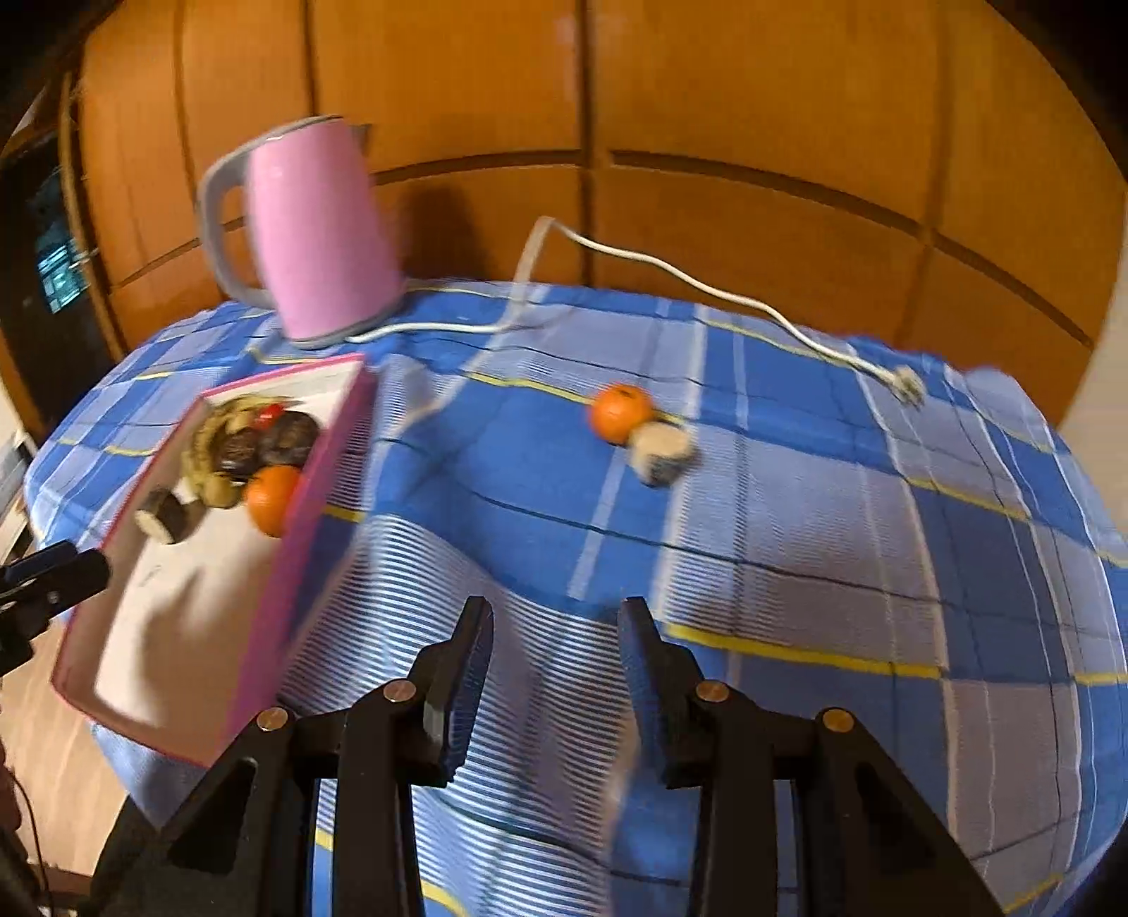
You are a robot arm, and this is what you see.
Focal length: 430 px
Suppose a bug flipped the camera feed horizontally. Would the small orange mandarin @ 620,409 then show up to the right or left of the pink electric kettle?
left
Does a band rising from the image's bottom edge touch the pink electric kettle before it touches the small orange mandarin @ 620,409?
no
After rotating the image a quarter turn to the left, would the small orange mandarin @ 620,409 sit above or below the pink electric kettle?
above
